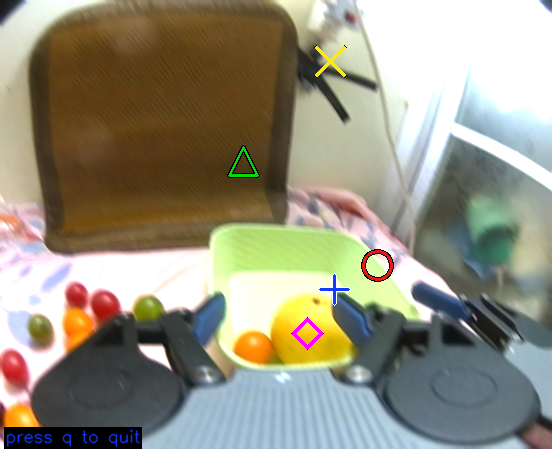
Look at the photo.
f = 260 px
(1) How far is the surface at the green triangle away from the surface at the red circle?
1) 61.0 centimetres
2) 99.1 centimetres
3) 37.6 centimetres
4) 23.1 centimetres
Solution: 4
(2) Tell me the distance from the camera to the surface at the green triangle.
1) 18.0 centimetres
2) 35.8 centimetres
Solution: 2
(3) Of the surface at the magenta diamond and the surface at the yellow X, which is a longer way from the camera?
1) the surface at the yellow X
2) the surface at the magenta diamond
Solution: 1
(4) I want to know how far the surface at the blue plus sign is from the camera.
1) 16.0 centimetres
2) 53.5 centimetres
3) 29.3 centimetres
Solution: 3
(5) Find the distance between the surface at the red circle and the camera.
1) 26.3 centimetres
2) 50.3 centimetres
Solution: 1
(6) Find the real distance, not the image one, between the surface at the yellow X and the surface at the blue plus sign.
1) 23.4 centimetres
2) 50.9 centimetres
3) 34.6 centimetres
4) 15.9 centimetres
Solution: 3
